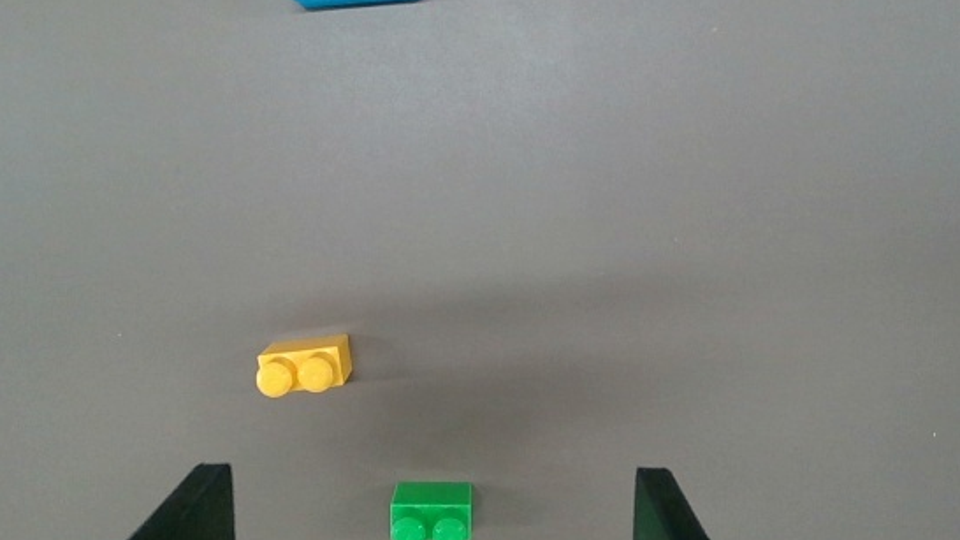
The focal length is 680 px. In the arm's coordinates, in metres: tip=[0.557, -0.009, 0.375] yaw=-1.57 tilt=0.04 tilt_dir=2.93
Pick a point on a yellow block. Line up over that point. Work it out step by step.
Yellow block: pixel (317, 366)
Going straight down, the gripper lands at: (472, 242)
Offset right in the image ≈ -0.114 m
Offset up in the image ≈ -0.082 m
Image right, in the arm's axes = (cos(yaw), sin(yaw)) = (cos(-1.57), sin(-1.57)) = (0.001, -1.000)
Image up, in the arm's axes = (-sin(yaw), cos(yaw)) = (1.000, 0.001)
Move = offset right × image right + offset up × image up = -0.114 × (0.001, -1.000) + (-0.082) × (1.000, 0.001) = (-0.082, 0.114) m
Target = tip + move = (0.557, -0.009) + (-0.082, 0.114) = (0.475, 0.105) m
Length of the move = √((-0.082)² + 0.114²) = 0.140 m
Lined up before the move (within 0.02 m)? 0.140 ≥ 0.02, so no
